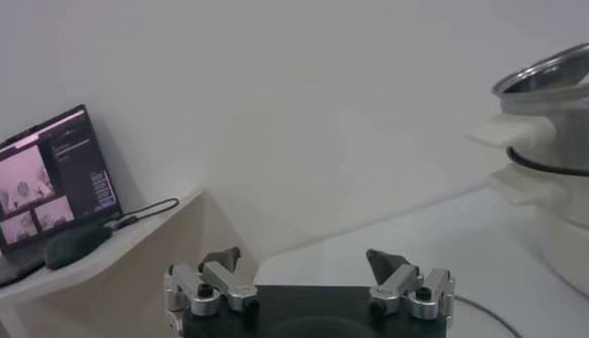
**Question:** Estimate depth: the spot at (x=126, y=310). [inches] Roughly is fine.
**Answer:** 33 inches

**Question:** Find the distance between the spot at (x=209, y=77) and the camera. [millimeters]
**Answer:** 667 millimeters

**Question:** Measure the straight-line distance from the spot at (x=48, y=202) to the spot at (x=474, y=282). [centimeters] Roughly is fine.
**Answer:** 85 centimeters

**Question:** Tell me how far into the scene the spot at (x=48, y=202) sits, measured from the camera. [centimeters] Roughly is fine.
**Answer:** 74 centimeters

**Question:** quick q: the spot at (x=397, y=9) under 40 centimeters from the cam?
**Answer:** nope

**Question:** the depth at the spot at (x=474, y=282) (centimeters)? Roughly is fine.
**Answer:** 42 centimeters

